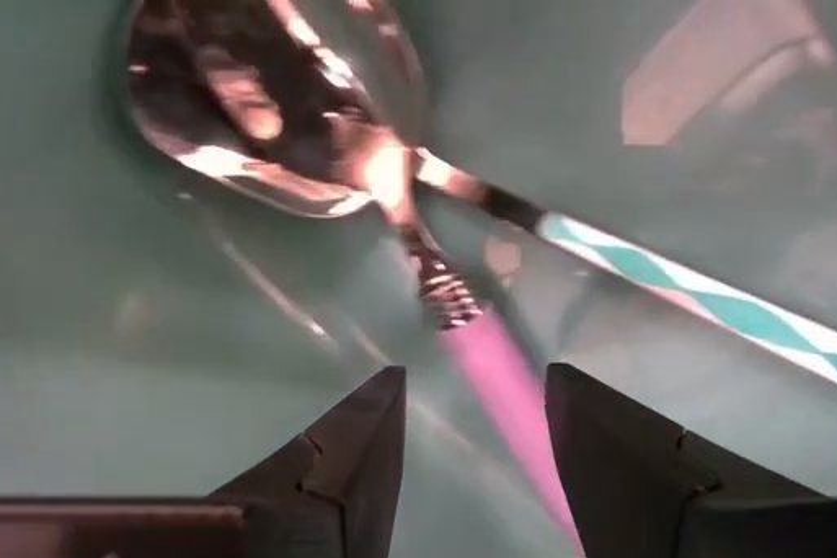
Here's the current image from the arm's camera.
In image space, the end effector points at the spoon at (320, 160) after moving up.
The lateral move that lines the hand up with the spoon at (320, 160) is 3.2 cm to the left.
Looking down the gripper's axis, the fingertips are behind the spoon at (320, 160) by 0.7 cm.
